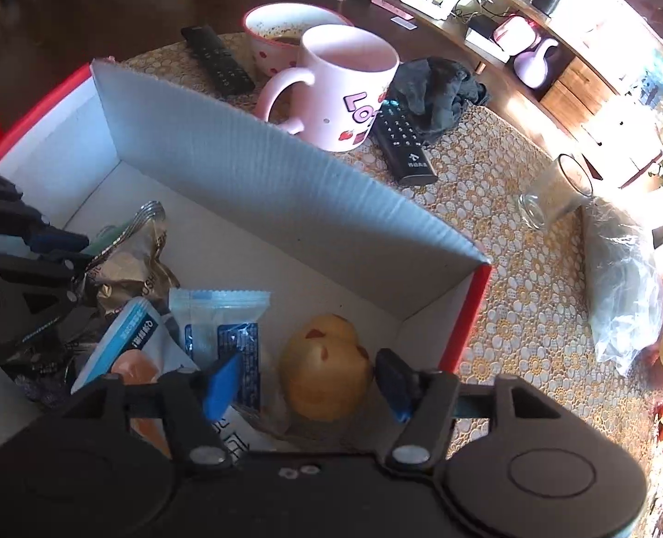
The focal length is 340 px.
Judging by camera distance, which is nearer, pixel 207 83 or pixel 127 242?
pixel 127 242

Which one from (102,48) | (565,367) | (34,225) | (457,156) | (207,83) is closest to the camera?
(34,225)

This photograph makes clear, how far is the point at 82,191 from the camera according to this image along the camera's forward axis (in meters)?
0.217

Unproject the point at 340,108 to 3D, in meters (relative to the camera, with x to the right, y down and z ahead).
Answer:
(0.009, -0.127, 0.251)

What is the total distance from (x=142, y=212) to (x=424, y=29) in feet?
6.143

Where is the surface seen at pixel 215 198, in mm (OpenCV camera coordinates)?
(-82, -50, 231)

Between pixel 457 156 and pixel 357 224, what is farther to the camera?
pixel 457 156

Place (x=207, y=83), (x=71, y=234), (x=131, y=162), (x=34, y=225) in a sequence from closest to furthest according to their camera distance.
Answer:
(x=34, y=225)
(x=71, y=234)
(x=131, y=162)
(x=207, y=83)

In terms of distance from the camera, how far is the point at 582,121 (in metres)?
1.021

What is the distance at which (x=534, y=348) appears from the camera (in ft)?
0.894

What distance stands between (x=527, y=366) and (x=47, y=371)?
353 mm

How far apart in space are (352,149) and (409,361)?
0.209 meters

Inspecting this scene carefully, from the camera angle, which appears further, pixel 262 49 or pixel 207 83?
pixel 207 83

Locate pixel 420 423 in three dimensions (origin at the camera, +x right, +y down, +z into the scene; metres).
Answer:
(0.020, 0.034, 0.068)

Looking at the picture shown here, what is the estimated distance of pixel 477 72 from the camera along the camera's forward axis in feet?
4.499

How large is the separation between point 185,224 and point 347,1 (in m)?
1.853

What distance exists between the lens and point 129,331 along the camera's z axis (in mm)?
150

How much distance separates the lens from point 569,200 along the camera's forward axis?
27.8 centimetres

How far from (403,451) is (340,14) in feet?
5.999

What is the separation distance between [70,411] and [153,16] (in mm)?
1832

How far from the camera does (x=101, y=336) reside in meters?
0.156

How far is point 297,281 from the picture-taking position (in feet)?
0.795

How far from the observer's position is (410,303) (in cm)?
22.0
